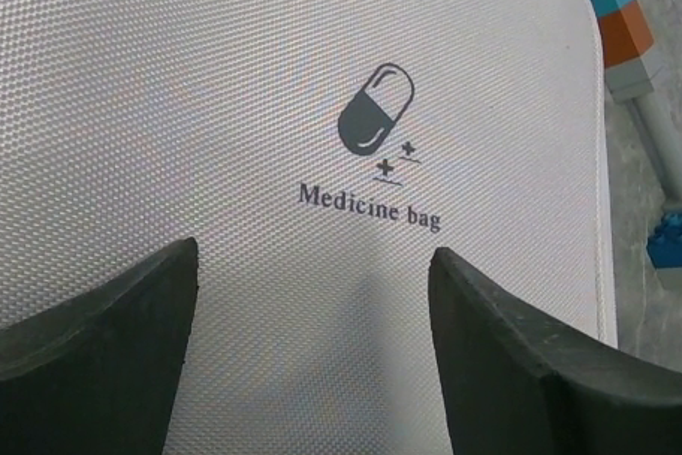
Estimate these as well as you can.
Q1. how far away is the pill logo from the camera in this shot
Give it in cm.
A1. 18.6 cm

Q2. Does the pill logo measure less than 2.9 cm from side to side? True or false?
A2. true

